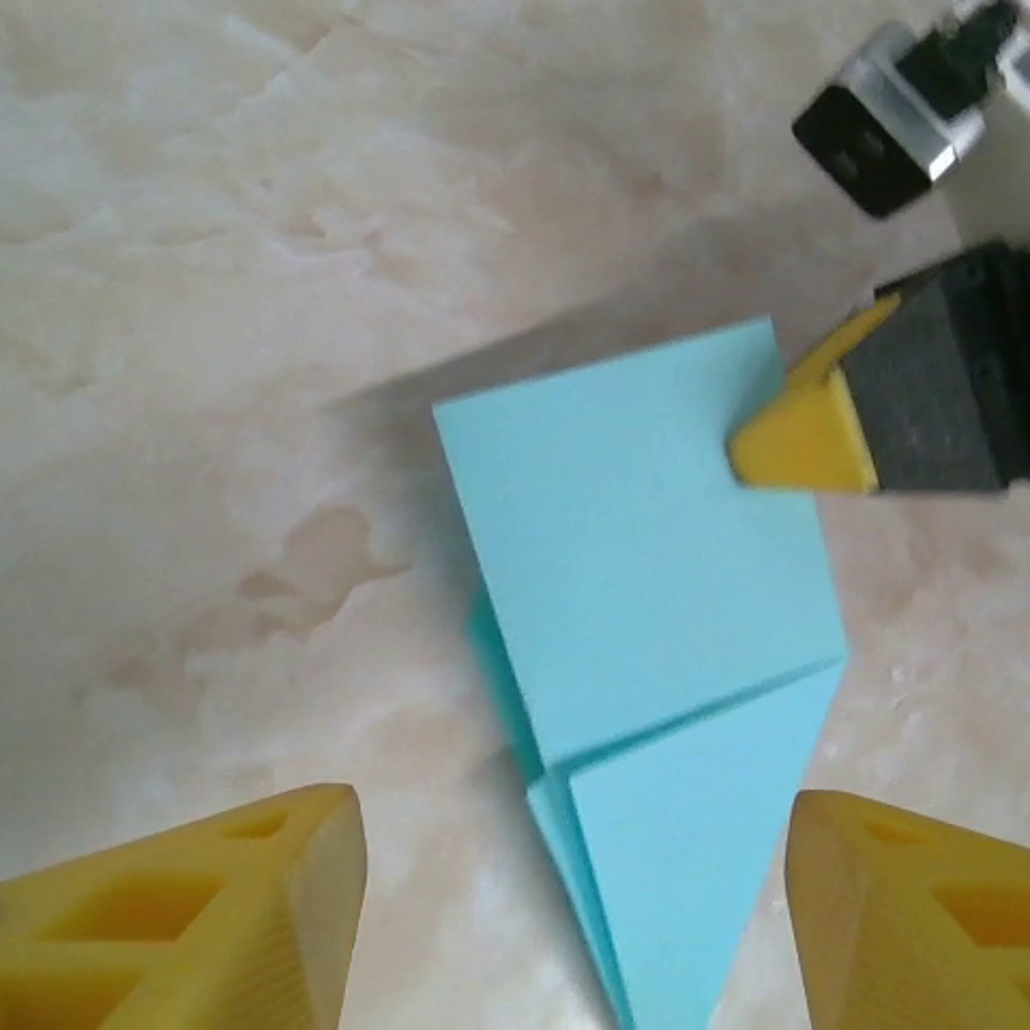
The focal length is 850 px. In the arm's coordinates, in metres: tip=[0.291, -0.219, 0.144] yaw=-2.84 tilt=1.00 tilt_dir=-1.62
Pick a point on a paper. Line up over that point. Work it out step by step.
Paper: pixel (657, 627)
Spot straight below the gripper: (306, 882)
Gap right in the image ≈ 0.075 m
Gap up in the image ≈ 0.065 m
Image right, in the arm's axes = (cos(yaw), sin(yaw)) = (cos(-2.84), sin(-2.84)) = (-0.955, -0.297)
Image up, in the arm's axes = (-sin(yaw), cos(yaw)) = (0.297, -0.955)
Move = gap right × image right + gap up × image up = 0.075 × (-0.955, -0.297) + 0.065 × (0.297, -0.955) = (-0.052, -0.084) m
Target = tip + move = (0.291, -0.219) + (-0.052, -0.084) = (0.239, -0.303) m
Length of the move = √((-0.052)² + (-0.084)²) = 0.099 m
Already lined up (within 0.02 m)? 0.099 ≥ 0.02, so no
